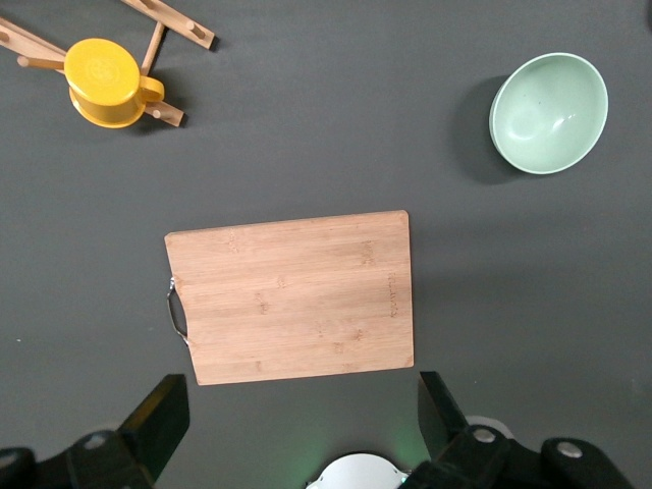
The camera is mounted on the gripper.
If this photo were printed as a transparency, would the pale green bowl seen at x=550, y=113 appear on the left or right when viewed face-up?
right
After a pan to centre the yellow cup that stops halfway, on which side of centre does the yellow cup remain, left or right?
left
